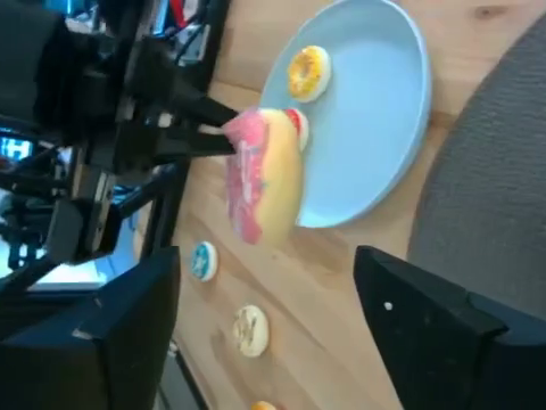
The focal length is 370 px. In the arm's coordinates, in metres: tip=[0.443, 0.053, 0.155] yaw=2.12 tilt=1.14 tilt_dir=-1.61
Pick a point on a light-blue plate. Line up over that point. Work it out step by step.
Light-blue plate: pixel (370, 113)
Going straight down, the gripper lands at: (539, 266)
Offset right in the picture ≈ -0.094 m
Offset up in the picture ≈ 0.115 m
Picture right, in the arm's axes = (cos(yaw), sin(yaw)) = (cos(2.12), sin(2.12)) = (-0.522, 0.853)
Picture up, in the arm's axes = (-sin(yaw), cos(yaw)) = (-0.853, -0.522)
Move = offset right × picture right + offset up × picture up = -0.094 × (-0.522, 0.853) + 0.115 × (-0.853, -0.522) = (-0.049, -0.140) m
New position = tip + move = (0.443, 0.053) + (-0.049, -0.140) = (0.394, -0.087) m
Distance to move = √((-0.049)² + (-0.140)²) = 0.148 m
Lined up before moving (within 0.02 m)? 0.148 ≥ 0.02, so no
